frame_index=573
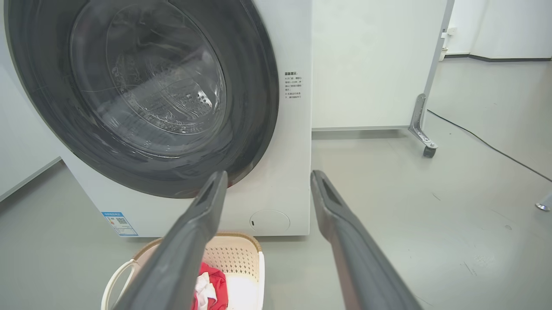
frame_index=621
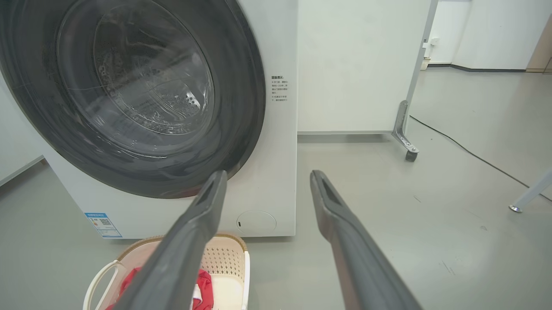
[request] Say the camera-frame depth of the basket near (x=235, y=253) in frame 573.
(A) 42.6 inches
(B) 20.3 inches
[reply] (B)
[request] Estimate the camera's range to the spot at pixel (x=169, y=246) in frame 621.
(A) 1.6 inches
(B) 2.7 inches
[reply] (B)
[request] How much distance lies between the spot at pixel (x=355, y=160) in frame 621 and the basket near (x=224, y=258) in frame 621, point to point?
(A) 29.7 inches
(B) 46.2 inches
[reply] (A)
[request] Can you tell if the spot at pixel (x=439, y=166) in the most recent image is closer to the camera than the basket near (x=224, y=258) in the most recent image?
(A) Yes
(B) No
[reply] (B)
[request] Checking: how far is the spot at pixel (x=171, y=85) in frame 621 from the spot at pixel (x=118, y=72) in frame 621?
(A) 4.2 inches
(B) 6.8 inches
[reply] (A)
